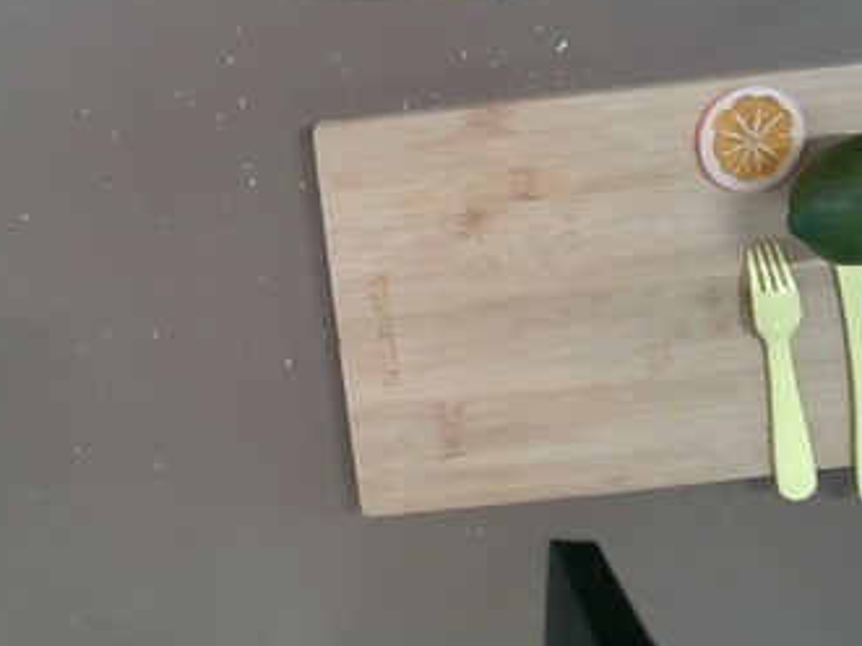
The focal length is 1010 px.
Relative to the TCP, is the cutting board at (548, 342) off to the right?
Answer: yes
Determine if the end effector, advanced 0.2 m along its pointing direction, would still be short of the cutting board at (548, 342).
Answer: yes
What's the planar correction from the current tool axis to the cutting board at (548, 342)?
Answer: 0.140 m to the right; 0.070 m down
